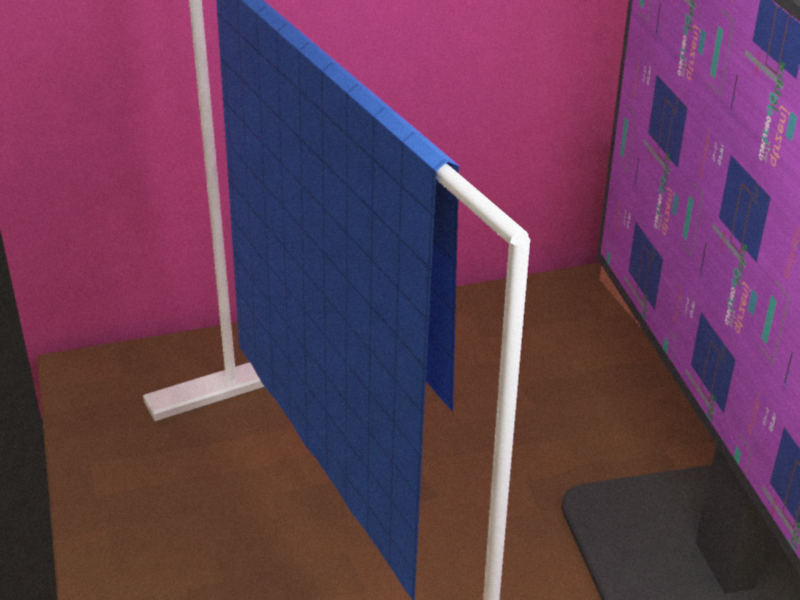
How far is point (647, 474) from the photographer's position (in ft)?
3.312

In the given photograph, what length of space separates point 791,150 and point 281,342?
392 mm

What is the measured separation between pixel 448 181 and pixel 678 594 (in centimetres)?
45.7

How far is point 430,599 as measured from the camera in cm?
90.9

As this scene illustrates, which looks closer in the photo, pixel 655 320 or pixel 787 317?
pixel 787 317

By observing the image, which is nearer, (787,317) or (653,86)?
(787,317)

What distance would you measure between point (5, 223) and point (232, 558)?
0.385 m

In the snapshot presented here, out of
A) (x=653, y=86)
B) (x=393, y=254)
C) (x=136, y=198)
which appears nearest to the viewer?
(x=393, y=254)

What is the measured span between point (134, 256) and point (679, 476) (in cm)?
54.6

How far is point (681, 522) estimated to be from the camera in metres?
0.964

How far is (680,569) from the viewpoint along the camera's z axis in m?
0.923

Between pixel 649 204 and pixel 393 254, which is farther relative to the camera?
pixel 649 204

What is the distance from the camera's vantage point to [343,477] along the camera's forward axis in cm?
84.6

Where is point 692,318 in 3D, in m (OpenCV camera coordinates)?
(0.216, 0.014, 0.879)

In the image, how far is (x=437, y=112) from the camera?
3.782 ft

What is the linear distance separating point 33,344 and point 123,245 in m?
0.139

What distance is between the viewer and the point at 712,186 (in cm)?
82.1

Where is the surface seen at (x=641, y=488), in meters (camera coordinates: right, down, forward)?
(0.202, 0.158, 0.996)

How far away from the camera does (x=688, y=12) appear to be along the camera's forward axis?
827 mm

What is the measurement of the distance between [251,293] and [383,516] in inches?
9.06

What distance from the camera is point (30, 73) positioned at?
101.5cm

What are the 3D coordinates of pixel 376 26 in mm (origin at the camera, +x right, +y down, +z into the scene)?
(-21, -249, 1084)

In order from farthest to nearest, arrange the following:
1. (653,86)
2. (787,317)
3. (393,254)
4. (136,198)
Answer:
(136,198) > (653,86) > (787,317) > (393,254)
